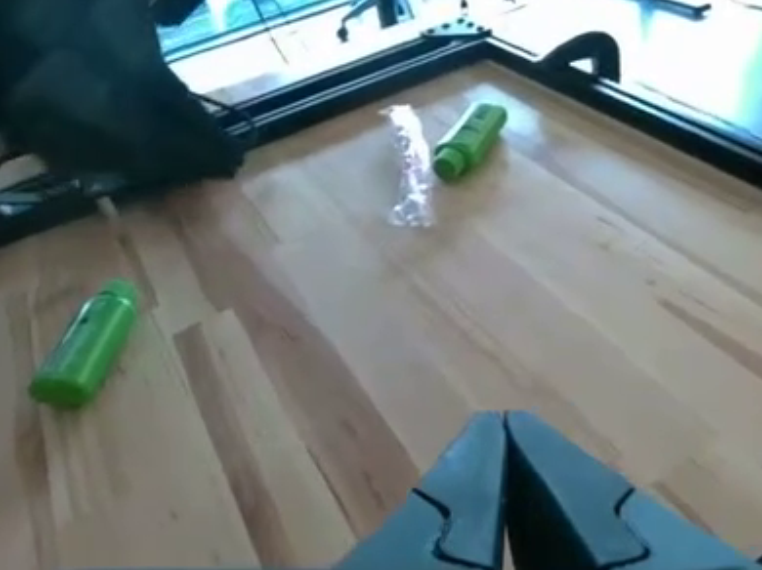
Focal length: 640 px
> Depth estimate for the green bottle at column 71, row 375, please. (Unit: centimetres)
About 37.9 centimetres from the camera.
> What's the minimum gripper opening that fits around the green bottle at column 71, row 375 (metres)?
I'd estimate 0.038 metres.
